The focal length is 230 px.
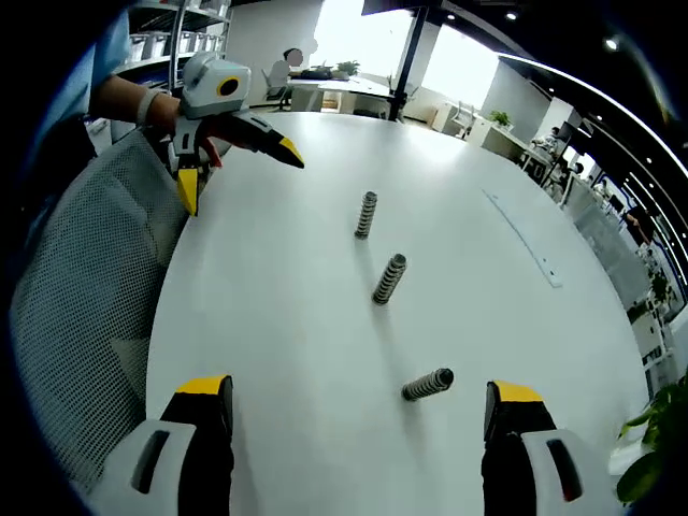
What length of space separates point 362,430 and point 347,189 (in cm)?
31.2

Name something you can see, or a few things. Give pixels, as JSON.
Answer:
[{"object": "mesh chair", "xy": [98, 291]}]

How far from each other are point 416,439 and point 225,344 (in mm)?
177

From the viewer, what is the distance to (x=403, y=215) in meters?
0.318

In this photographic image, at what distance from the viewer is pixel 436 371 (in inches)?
5.23

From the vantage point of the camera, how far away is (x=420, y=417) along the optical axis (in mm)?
156

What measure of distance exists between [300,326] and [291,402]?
6.7cm

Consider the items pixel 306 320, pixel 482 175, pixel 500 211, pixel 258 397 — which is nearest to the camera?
pixel 258 397

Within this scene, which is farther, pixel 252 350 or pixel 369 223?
pixel 369 223

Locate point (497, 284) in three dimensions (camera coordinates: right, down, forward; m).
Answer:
(0.199, 0.016, 0.270)

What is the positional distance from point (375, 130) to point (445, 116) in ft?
13.156

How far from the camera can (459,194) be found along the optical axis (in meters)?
0.412

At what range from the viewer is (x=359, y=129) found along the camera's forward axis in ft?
1.840

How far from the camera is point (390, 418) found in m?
0.153

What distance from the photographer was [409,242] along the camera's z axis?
0.931ft

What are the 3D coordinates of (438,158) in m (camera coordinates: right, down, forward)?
(0.228, -0.306, 0.525)

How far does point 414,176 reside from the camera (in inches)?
16.21

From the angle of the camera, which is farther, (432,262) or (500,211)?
(500,211)
